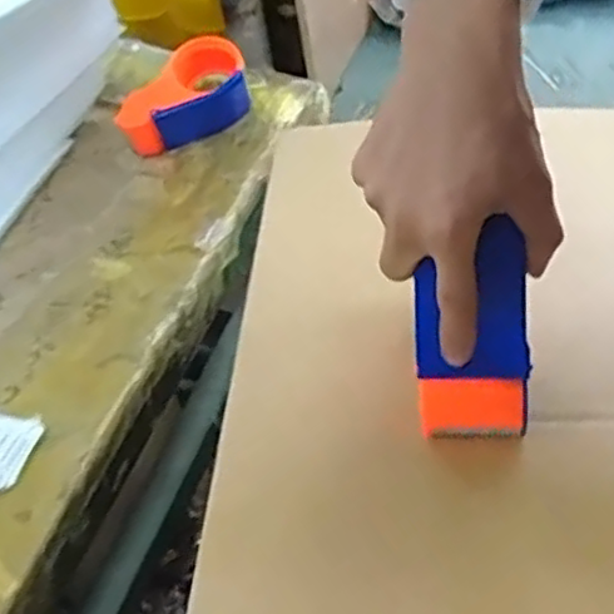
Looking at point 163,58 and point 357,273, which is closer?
point 357,273

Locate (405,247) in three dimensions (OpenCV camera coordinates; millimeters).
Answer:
(49, -29, 384)

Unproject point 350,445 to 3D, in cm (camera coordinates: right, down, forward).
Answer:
(2.7, 8.5, 47.0)

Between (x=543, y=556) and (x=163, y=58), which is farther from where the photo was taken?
(x=163, y=58)

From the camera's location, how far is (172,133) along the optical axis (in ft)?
2.895

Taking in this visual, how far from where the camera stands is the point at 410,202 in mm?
368

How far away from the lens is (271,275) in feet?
1.832

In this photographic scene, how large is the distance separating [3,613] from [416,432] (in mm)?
328

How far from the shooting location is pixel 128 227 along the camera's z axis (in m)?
0.845

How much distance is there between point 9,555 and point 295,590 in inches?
9.95

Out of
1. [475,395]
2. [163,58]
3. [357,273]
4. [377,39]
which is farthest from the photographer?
[377,39]

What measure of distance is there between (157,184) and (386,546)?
55.0cm

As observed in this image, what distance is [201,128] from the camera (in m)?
0.897

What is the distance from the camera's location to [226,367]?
0.863 metres

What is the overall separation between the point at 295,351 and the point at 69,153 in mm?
534

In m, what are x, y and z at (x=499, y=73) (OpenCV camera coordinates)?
(0.087, -0.104, 0.351)

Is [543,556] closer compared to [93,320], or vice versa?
[543,556]

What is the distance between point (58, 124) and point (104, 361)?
1.024 feet

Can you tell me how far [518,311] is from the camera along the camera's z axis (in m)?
0.405

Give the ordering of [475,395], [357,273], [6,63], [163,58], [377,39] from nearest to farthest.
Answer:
[475,395]
[357,273]
[6,63]
[163,58]
[377,39]

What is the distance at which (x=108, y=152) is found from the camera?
0.934m

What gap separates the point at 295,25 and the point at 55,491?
26.51 inches

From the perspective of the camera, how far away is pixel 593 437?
46.0 centimetres
